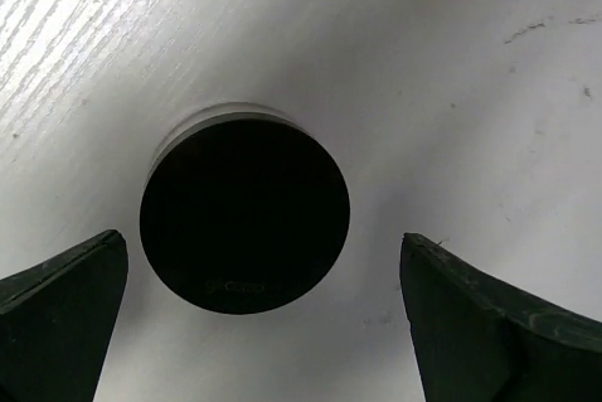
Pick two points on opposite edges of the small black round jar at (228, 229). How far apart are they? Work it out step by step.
Real span ≈ 6.3 cm
Opposite edges: (182, 298), (299, 128)
Span in the image = √((299 − 182)² + (298 − 128)²) = 206 px
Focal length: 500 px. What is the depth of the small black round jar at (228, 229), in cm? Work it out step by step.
Depth = focal length × real span ÷ span in the image = 500 × 6.3 ÷ 206 = 15.3 cm
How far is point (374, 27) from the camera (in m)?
0.16
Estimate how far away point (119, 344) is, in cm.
18.1
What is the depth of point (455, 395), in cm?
10.2
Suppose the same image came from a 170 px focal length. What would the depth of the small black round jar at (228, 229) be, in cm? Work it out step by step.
Depth = focal length × real span ÷ span in the image = 170 × 6.3 ÷ 206 = 5.2 cm
